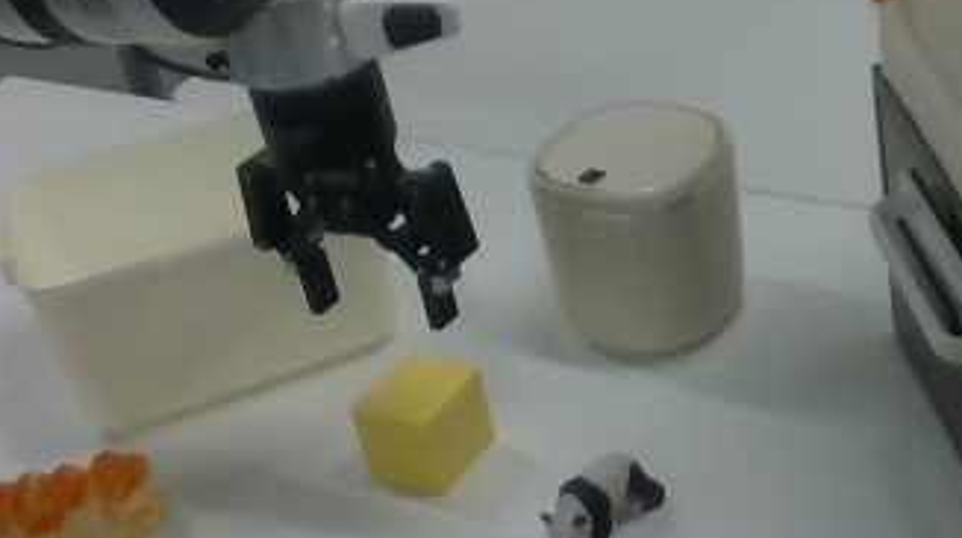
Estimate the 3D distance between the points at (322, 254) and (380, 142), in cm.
11.9
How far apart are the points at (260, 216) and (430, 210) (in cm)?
13.4
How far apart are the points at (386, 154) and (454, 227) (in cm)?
5.7
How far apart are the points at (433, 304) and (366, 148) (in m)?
0.104
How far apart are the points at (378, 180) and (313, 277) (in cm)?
10.9
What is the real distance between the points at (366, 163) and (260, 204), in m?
0.095
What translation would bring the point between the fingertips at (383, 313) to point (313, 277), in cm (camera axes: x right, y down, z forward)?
-4.4, -2.1, 0.5
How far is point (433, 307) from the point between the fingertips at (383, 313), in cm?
5.3
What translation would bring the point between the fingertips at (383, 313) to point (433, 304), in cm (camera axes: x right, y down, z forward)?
3.6, -0.6, -3.9
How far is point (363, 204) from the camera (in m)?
1.024
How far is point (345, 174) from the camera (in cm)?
102.3
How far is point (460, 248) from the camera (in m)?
1.027
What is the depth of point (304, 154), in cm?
99.3
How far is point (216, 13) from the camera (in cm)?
86.7
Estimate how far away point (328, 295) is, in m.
1.105
